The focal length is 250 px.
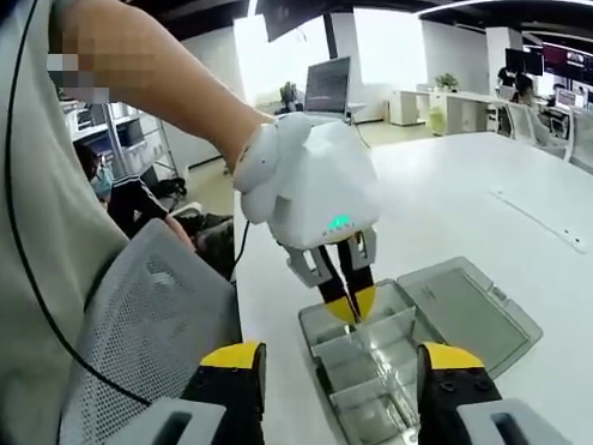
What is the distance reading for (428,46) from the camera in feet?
12.24

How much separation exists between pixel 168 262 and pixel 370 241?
9.99 inches

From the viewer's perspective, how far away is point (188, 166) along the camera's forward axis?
4.30 metres

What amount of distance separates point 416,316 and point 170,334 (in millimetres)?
274

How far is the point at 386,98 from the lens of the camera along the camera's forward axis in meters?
4.29

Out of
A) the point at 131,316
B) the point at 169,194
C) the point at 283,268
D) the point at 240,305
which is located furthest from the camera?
the point at 169,194

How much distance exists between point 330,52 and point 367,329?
1023 mm

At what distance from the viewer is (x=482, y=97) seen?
2.69 meters

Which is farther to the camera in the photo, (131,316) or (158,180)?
(158,180)

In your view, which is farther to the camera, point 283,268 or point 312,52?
point 312,52

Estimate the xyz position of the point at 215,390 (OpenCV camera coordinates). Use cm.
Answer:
(-2.9, 5.5, 6.8)

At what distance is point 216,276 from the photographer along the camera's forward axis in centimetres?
37.4

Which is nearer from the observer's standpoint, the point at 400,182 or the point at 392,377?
the point at 392,377

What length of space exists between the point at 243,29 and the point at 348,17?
193.1cm

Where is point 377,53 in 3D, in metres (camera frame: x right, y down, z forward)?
(1.417, -3.255, 3.871)

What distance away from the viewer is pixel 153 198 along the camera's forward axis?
929 mm

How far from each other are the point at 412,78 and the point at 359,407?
5.39m

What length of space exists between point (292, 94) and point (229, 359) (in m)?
3.06

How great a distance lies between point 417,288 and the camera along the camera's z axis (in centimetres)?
27.1

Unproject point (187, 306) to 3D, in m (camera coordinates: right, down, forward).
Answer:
(-0.144, 0.105, 0.295)

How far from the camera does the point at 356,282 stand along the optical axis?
22.0 centimetres

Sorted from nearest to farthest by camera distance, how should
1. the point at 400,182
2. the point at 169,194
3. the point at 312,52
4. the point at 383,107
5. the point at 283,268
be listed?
1. the point at 283,268
2. the point at 400,182
3. the point at 169,194
4. the point at 312,52
5. the point at 383,107

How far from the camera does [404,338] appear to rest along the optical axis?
0.24m
